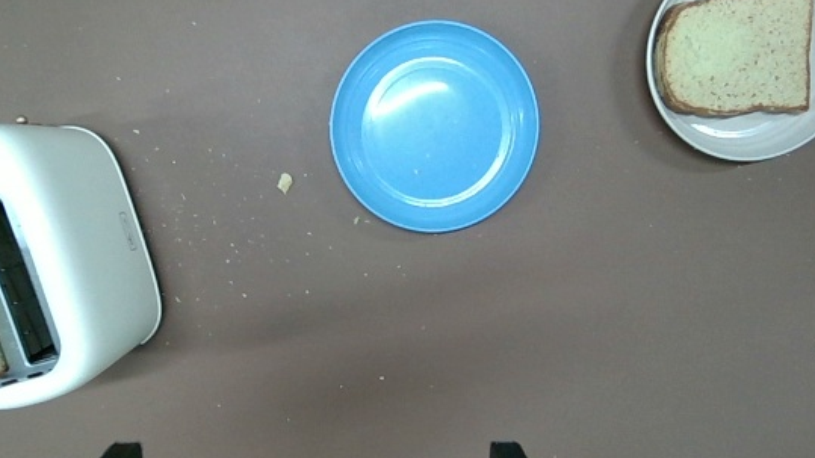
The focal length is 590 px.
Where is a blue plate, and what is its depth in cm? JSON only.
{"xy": [436, 109], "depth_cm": 56.9}
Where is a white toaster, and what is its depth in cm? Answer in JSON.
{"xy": [37, 203], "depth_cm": 43.9}
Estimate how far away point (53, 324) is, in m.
0.447
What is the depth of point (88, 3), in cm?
57.2
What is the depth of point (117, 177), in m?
0.566
